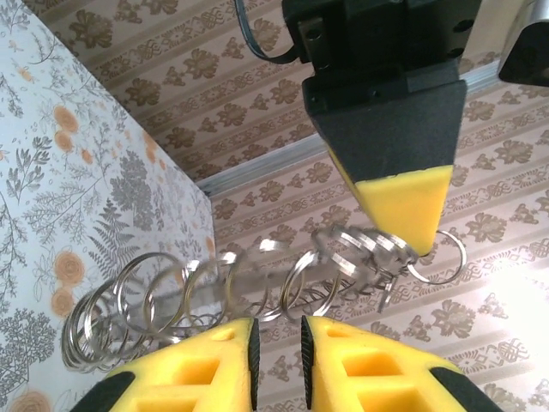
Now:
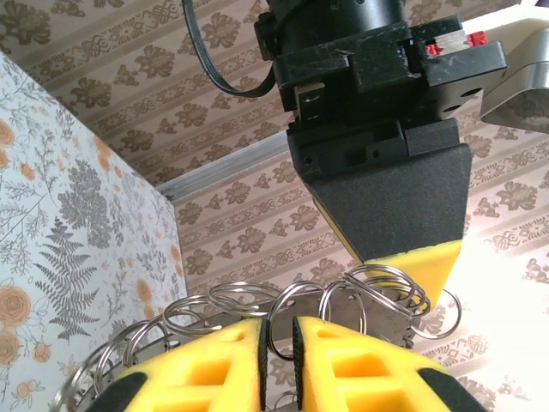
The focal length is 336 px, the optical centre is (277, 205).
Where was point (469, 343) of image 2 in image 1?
[499, 350]
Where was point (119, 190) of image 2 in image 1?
[162, 181]
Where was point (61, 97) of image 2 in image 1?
[117, 95]
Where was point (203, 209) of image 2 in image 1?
[238, 205]
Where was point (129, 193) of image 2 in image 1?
[171, 185]
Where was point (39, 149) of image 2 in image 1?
[97, 139]
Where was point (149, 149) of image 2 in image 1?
[191, 146]
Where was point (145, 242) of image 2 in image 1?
[183, 231]
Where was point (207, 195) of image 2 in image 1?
[242, 192]
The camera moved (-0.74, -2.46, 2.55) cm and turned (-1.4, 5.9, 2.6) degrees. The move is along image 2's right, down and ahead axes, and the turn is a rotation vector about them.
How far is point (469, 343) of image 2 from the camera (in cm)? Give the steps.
Match in image 1: (499, 350)
Lens distortion: small
With the camera's turn undone = (499, 350) rotated by (1.4, -5.9, -2.6) degrees = (456, 323)
Disparity in y = 323 - 343 = -20 px
Pixels from centre = 323 - 205 = 118 px
Depth = (focal length * move down - pixels from centre * move ahead) / disparity = (336 * (-2.46) - 118 * 2.55) / (-20) = (-826.56 - 300.9) / (-20) = -1127.46 / (-20) = 56.4 cm
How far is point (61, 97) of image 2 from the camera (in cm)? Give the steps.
Match in image 1: (117, 95)
Lens distortion: small
With the camera's turn undone = (117, 95) rotated by (1.4, -5.9, -2.6) degrees = (65, 88)
Disparity in y = 88 - 97 = -9 px, too small to triangulate
Depth by eye: about 62.1 cm
